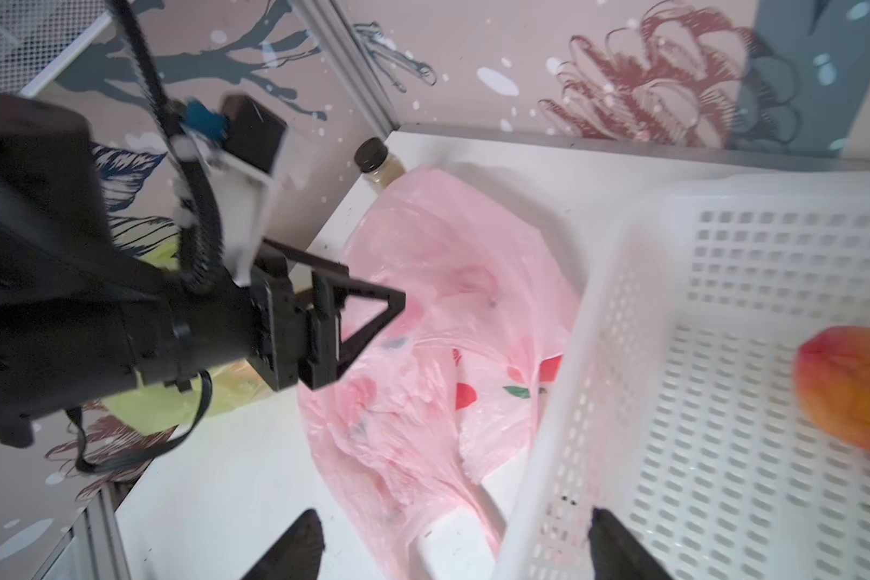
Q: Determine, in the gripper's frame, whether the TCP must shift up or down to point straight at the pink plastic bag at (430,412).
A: down
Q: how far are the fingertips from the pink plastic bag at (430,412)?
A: 0.278 metres
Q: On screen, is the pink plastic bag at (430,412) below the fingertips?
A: no
